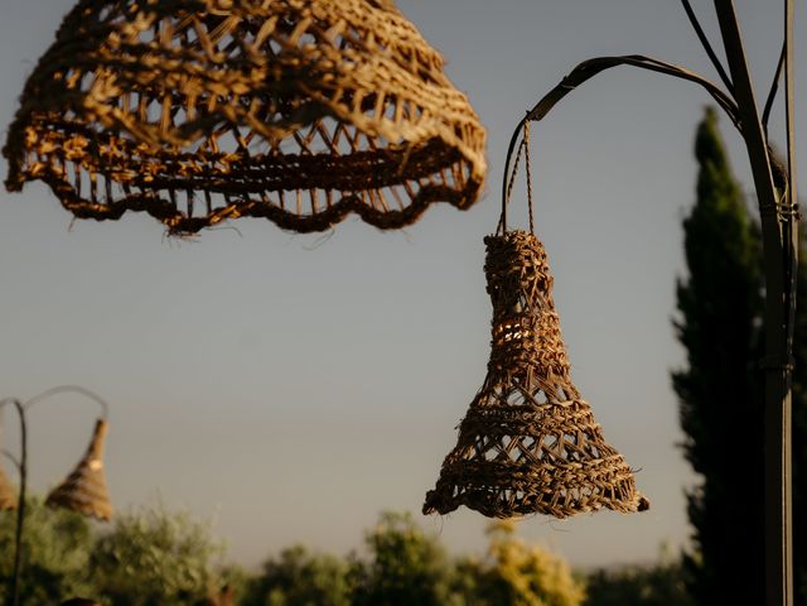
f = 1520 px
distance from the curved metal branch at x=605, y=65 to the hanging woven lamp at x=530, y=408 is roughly 43 centimeters
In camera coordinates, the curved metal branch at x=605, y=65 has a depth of 172 centimeters.
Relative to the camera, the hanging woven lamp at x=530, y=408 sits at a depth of 155 centimeters.
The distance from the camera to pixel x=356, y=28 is 137 centimeters.
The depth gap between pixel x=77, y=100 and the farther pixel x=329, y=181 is 48 centimeters.
